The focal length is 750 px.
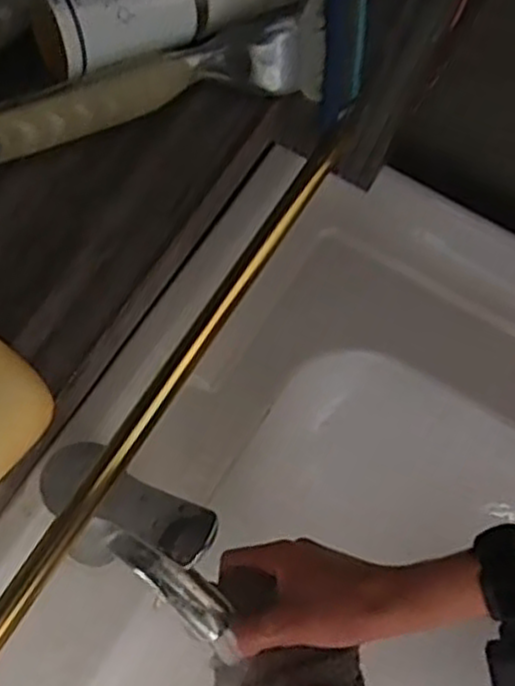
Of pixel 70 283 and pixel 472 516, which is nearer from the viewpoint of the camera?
pixel 70 283

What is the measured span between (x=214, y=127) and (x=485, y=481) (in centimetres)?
51.2

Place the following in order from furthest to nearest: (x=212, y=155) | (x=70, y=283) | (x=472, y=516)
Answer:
(x=472, y=516) → (x=212, y=155) → (x=70, y=283)

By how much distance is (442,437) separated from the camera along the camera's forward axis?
2.109 ft

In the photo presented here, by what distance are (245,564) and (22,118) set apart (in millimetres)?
397

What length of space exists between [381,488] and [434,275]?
7.62 inches

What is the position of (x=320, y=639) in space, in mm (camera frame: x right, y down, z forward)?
(37, 184, 463)

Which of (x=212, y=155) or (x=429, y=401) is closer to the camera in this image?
(x=212, y=155)

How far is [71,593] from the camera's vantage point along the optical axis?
1.800 feet

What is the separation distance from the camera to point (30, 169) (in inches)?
7.00

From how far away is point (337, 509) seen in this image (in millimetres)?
634

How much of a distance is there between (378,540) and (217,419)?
166mm

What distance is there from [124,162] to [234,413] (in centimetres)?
45.8

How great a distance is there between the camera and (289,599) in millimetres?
475

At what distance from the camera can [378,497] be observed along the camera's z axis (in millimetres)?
636

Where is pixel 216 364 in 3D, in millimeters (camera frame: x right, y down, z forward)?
(-36, 19, 632)

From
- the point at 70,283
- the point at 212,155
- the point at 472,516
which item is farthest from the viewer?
the point at 472,516

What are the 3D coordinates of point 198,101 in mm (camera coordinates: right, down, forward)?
(-16, -61, 194)

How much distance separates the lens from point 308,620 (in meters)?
0.467

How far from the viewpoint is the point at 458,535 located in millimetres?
633

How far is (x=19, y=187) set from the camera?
0.576ft

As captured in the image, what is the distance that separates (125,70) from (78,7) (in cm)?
1.7

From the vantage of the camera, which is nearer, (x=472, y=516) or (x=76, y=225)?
(x=76, y=225)
